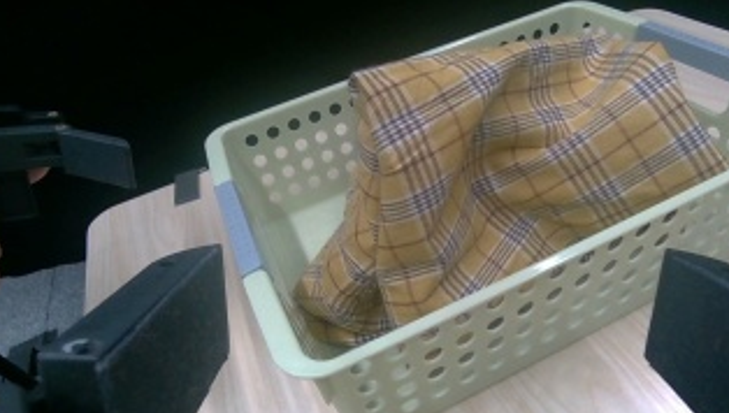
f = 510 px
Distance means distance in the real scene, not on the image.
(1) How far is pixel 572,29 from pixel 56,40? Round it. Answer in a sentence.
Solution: The direct distance between pixel 572,29 and pixel 56,40 works out to 0.82 metres.
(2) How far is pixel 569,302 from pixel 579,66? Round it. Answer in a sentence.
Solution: The direct distance between pixel 569,302 and pixel 579,66 works out to 0.13 metres.
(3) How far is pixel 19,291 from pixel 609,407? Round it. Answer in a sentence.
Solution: The direct distance between pixel 19,291 and pixel 609,407 works out to 1.56 metres.
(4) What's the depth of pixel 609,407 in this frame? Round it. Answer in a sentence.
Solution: The z-distance from the camera to pixel 609,407 is 0.23 metres.
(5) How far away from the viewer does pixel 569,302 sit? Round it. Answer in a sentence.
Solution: Pixel 569,302 lies at roughly 0.23 metres from the camera.
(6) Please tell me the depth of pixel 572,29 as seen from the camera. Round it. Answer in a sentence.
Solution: Along the camera's viewing axis, pixel 572,29 is 0.39 metres out.
